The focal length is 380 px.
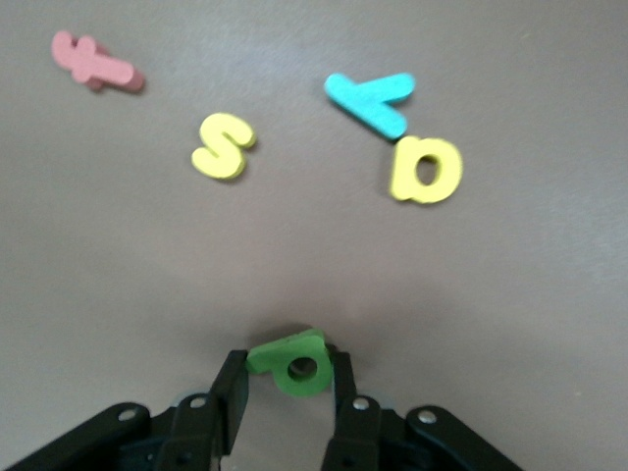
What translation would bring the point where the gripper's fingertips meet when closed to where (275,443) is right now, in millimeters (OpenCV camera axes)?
(-7, 31, 2)

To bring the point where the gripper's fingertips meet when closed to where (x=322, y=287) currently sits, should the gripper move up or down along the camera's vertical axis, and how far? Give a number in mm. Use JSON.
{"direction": "up", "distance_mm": 39}

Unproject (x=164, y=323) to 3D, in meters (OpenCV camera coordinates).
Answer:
(-0.066, 0.037, 0.163)

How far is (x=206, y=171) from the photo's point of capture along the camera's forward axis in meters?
0.148

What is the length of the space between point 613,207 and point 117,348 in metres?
0.215

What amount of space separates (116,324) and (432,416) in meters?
0.134

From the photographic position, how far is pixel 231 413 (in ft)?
0.425

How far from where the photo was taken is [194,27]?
0.495 feet

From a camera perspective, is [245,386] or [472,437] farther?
[245,386]

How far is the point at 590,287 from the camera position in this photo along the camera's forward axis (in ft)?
0.501

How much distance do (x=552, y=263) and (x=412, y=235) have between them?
0.190 feet

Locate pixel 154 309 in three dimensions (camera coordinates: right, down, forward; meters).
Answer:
(-0.070, 0.031, 0.163)

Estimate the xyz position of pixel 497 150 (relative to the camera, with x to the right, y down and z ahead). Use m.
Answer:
(0.072, -0.034, 0.150)

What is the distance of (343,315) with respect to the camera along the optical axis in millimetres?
159

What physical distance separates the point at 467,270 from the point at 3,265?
199 millimetres

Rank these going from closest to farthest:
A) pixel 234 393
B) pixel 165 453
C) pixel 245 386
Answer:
pixel 165 453
pixel 234 393
pixel 245 386

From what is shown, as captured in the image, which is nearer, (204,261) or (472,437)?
(472,437)

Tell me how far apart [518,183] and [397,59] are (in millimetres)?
69

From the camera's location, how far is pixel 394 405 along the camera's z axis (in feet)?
0.530

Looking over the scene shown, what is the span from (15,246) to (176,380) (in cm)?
9.1

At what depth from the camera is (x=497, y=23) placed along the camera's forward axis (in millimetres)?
146

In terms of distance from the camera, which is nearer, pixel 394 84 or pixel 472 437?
pixel 472 437

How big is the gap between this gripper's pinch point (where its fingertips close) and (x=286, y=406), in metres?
0.014

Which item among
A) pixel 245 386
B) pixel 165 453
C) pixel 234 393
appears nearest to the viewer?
pixel 165 453

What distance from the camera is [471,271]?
6.09 inches

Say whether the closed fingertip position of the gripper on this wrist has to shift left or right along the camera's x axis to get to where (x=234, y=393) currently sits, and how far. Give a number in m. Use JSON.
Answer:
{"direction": "left", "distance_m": 0.019}

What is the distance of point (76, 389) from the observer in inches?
6.62
